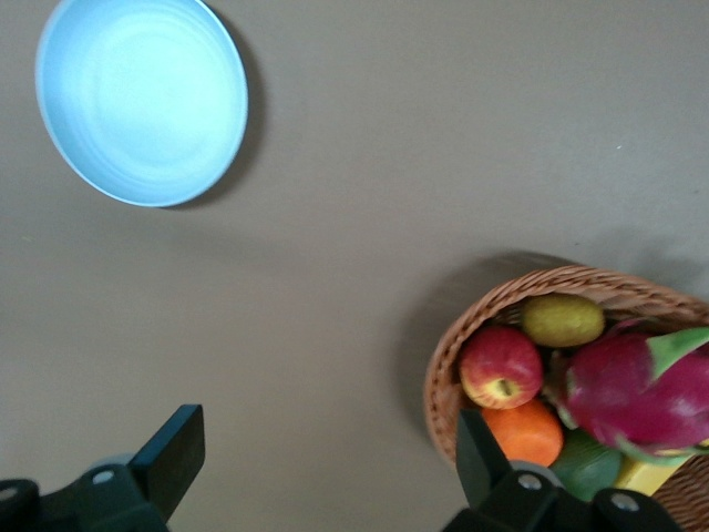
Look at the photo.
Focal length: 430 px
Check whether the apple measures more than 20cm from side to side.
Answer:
No
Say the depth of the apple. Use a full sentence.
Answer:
From the viewpoint of this photo, the apple is 36.1cm away.
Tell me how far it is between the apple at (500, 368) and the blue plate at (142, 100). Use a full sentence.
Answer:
The direct distance between the apple and the blue plate works out to 40.9cm.
